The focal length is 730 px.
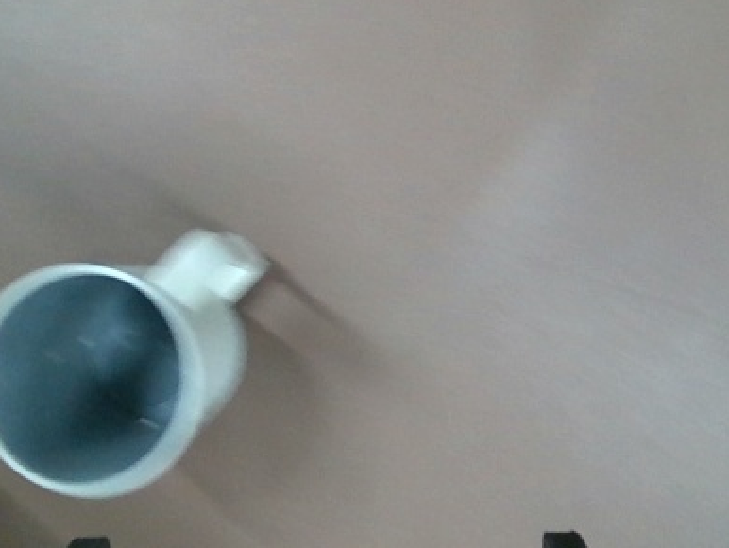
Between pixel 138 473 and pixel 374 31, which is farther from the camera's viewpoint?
pixel 374 31

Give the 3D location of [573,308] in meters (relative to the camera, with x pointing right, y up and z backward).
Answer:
(0.099, -0.017, -0.345)

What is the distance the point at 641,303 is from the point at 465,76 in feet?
0.445

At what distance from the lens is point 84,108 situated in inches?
13.86

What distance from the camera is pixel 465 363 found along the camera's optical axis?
0.348 metres

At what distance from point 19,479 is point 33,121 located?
0.572 feet

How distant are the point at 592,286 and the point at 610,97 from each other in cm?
8.9

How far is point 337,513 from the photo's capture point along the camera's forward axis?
1.161ft

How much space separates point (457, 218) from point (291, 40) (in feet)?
0.377

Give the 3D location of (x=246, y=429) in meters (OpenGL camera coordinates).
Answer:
(-0.057, -0.075, -0.355)

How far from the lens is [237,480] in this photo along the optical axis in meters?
0.356

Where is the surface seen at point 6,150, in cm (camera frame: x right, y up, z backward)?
(-17.2, 6.0, -35.4)

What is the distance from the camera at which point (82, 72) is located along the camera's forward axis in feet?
1.153

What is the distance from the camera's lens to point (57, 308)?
0.982ft

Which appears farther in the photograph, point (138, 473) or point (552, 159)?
point (552, 159)

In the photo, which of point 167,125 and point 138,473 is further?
point 167,125

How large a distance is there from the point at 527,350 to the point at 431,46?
151 mm

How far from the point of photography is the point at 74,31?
0.351 meters

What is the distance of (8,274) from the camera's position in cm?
35.6

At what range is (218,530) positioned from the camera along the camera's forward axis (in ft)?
1.171

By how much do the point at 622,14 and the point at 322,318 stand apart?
0.201m
